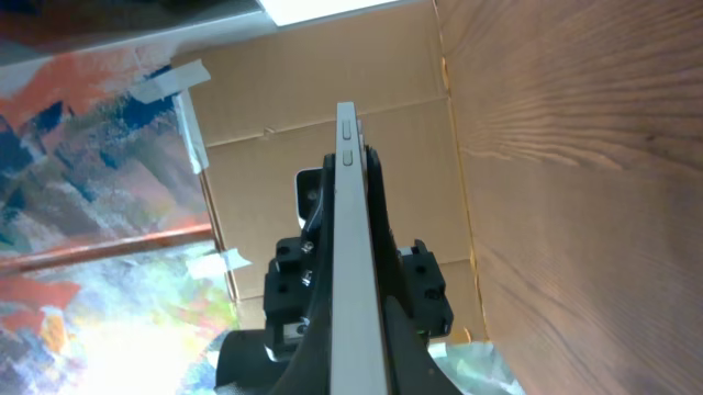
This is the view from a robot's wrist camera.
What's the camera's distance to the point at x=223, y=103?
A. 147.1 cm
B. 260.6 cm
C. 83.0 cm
C.
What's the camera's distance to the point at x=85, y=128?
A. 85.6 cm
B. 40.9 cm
A.
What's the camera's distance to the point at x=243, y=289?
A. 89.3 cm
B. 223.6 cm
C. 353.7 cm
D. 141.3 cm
A.
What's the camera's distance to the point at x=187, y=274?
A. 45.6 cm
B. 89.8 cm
B.
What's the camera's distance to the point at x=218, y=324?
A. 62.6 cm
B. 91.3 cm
B.
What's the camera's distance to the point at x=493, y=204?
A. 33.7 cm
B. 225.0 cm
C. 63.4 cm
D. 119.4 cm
C.
